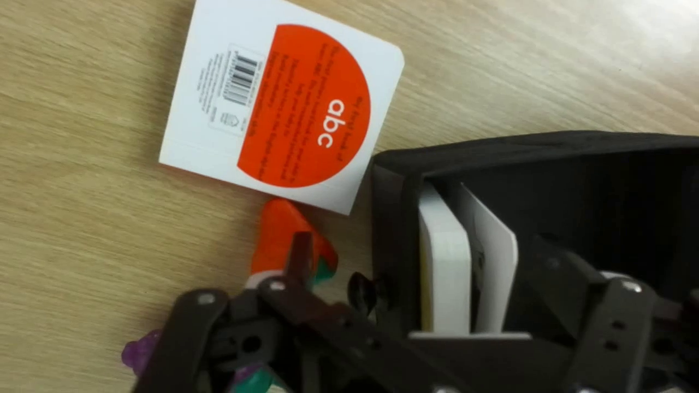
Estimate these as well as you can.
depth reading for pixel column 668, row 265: 0.230 meters
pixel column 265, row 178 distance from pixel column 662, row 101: 0.253 meters
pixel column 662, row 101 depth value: 0.255 meters
